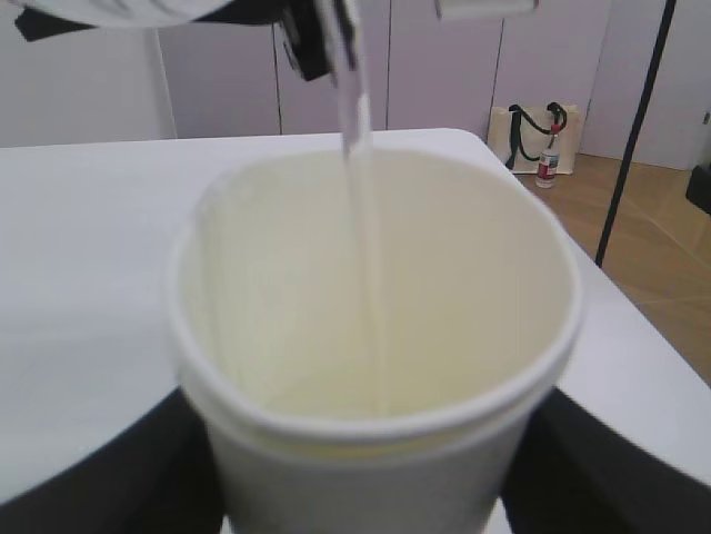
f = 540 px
Say whether the spot at pixel (x=517, y=82) is located less than 1 metre from the camera that shot this. Answer: no
please estimate depth for the spot at pixel (x=77, y=278)
(in m) Digits only. Answer: 0.30
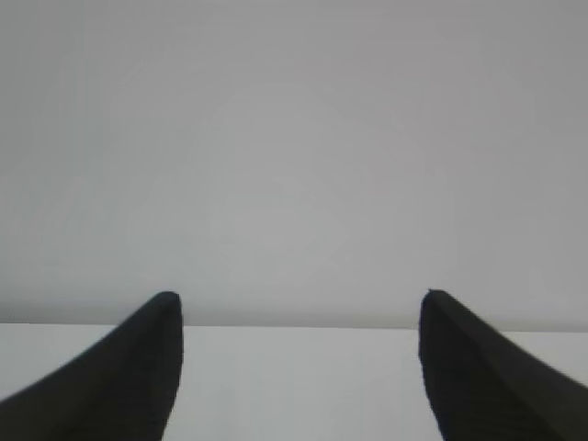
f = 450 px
Say whether the spot at pixel (x=261, y=138) is located less than 0.9 metres from the camera that shot this. Answer: yes
please estimate depth for the spot at pixel (x=168, y=78)
(in m) Digits only. Answer: 0.41
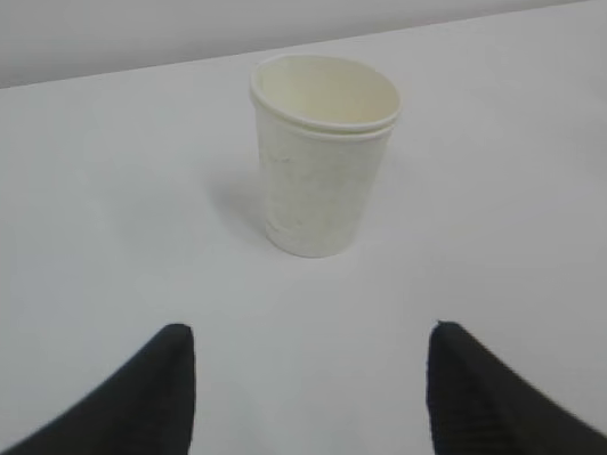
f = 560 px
Say whether the spot at pixel (x=330, y=379) is located less than 0.2 metres from the camera that shot this. Answer: no
please estimate depth for the spot at pixel (x=446, y=363)
(in m) Digits only. Answer: 0.11
